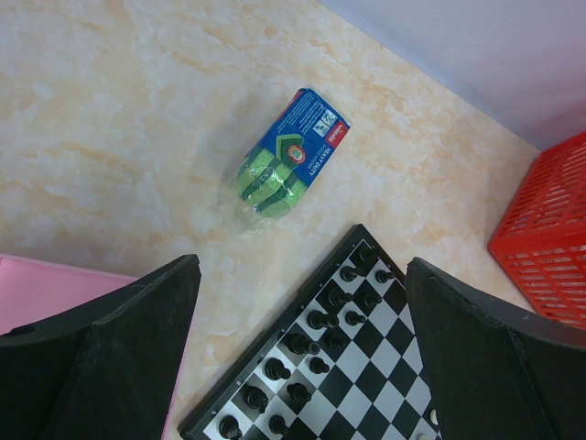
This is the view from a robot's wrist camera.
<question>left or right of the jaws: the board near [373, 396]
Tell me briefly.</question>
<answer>The board is positioned to the gripper's right.</answer>
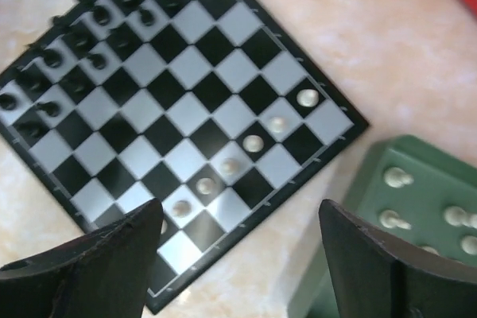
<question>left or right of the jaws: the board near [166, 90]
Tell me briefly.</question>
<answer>The board near [166, 90] is positioned to the gripper's left.</answer>
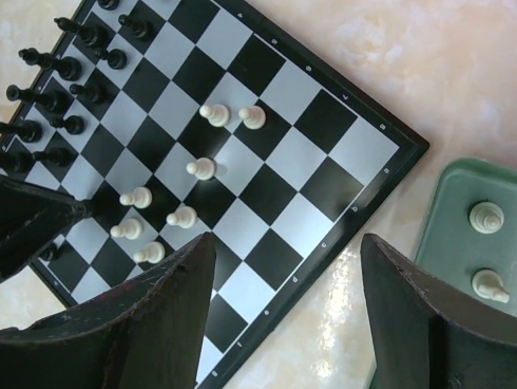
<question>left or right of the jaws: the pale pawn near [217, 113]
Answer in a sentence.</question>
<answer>The pale pawn near [217, 113] is positioned to the gripper's left.</answer>
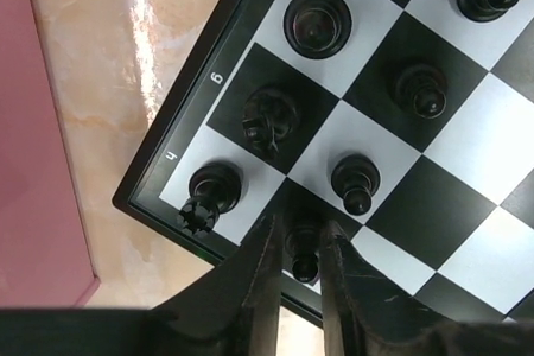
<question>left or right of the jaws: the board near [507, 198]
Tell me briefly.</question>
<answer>The board is positioned to the gripper's right.</answer>
